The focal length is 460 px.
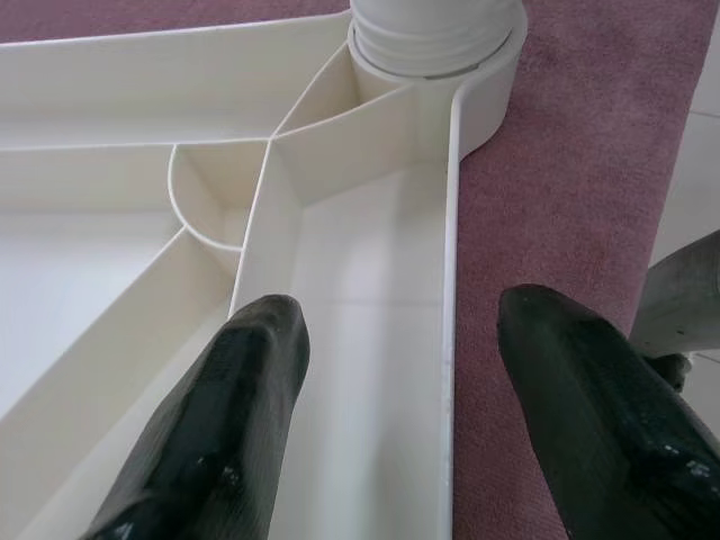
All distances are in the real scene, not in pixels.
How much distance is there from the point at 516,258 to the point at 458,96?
0.057 metres

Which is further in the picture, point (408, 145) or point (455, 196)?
point (408, 145)

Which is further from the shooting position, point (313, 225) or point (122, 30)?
point (122, 30)

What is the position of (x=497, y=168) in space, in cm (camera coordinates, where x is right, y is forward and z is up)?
(5.0, 17.3, 3.8)

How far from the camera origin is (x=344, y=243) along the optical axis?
0.559 ft

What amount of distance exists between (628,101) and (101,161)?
8.50 inches

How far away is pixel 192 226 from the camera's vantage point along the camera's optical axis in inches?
6.94

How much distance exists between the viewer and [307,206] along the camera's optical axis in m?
0.179

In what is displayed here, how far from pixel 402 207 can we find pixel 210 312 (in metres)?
0.085

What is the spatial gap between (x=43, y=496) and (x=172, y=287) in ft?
0.257

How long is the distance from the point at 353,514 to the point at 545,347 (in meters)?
0.081

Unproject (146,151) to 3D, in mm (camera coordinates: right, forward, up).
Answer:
(-90, 187, 48)

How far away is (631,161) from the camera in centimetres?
16.4

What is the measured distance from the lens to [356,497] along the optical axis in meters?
0.128

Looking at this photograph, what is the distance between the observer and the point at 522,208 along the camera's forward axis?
16.4 cm

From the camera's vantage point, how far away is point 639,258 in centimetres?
14.8

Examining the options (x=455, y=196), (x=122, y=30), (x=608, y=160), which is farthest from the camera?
(x=122, y=30)

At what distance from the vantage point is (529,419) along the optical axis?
86 millimetres

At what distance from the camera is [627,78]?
0.180m

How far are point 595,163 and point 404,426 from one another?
11.5cm

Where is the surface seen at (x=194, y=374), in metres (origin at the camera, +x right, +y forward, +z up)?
(-0.025, 0.067, -0.016)

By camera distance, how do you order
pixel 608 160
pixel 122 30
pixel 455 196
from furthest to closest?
1. pixel 122 30
2. pixel 608 160
3. pixel 455 196
